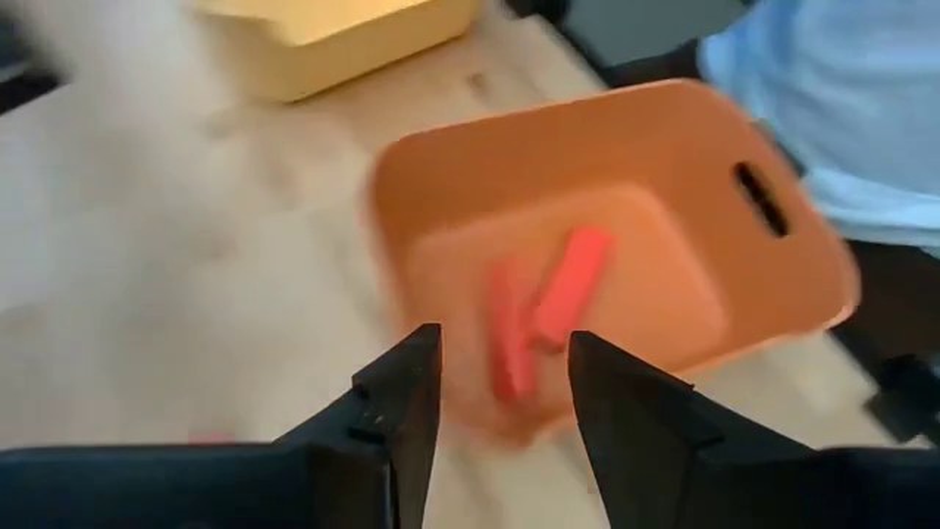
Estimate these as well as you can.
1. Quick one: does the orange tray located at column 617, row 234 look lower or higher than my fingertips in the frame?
In the frame, the orange tray located at column 617, row 234 appears higher than the fingertips.
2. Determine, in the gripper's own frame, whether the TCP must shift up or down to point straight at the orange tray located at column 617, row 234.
It's down.
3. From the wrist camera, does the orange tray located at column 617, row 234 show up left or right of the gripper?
For the orange tray located at column 617, row 234, it's right.
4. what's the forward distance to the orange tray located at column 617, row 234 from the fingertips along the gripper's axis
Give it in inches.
About 7.5 inches, forward only.
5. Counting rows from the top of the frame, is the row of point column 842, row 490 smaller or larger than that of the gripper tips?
The row number is larger for point column 842, row 490.
